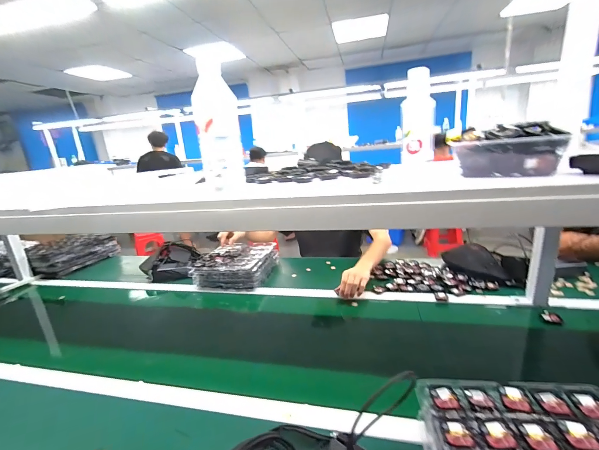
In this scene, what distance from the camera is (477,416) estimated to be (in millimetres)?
423

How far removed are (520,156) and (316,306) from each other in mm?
755

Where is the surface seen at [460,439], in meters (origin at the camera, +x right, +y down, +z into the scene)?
(0.216, 0.287, 0.375)

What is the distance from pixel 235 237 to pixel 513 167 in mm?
988

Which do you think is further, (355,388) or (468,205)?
(468,205)

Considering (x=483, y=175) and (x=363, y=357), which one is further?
(x=363, y=357)

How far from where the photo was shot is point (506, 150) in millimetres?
419

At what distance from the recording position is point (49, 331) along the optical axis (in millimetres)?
1343

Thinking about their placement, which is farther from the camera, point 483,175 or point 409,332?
point 409,332

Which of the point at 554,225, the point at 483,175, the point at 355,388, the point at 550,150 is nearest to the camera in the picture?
the point at 550,150

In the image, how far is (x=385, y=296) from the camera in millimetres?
900

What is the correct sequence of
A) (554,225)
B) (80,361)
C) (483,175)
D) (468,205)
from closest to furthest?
1. (483,175)
2. (554,225)
3. (468,205)
4. (80,361)

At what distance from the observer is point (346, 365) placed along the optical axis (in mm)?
910

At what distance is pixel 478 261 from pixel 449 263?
0.323 ft

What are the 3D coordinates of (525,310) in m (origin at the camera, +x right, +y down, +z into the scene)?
(0.624, 0.237, 0.773)

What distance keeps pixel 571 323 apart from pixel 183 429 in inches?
38.44

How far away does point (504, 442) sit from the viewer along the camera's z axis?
1.181 feet

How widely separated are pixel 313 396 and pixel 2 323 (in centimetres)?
143.7

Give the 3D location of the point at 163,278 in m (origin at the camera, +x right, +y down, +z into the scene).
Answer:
(-0.550, 0.217, 1.140)

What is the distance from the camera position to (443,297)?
865 mm

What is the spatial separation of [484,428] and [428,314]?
18.17 inches

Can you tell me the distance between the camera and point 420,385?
46.3cm

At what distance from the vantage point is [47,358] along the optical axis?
4.490 ft
